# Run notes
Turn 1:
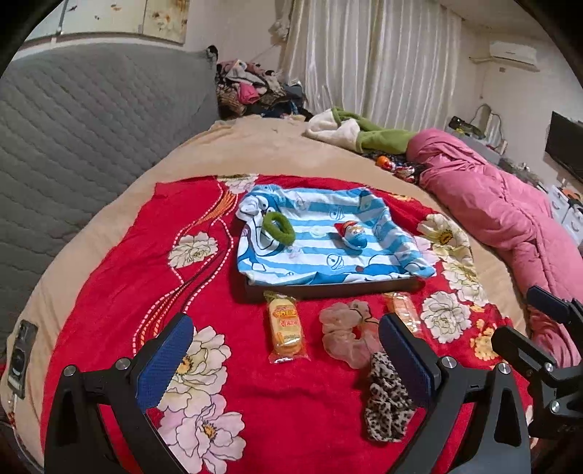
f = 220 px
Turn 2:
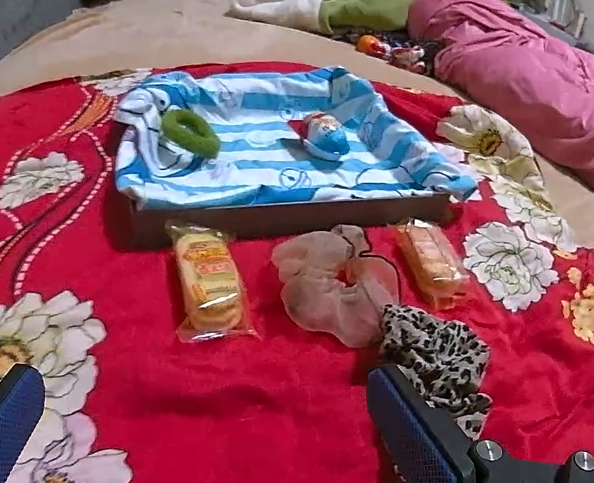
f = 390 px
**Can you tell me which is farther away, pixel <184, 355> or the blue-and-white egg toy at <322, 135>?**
The blue-and-white egg toy at <322, 135>.

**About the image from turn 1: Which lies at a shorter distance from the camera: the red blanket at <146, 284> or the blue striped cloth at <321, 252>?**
The red blanket.

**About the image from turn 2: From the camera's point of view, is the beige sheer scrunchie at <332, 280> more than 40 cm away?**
No.

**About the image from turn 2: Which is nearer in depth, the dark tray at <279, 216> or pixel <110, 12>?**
The dark tray at <279, 216>.

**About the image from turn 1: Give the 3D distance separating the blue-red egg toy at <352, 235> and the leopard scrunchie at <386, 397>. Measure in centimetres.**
About 29.2 cm.

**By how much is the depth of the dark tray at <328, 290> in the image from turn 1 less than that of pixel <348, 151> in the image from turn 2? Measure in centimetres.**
8.3 cm.

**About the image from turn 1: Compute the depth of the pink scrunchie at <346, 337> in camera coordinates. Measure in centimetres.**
About 26.0 cm.

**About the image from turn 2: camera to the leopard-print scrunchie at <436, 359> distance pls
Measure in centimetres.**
About 20.5 cm.

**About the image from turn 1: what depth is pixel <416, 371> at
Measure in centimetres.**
About 6.7 cm.

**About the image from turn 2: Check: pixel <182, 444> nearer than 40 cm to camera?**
Yes.

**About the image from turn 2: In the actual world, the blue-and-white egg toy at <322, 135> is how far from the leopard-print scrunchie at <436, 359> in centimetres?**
About 27.5 cm.

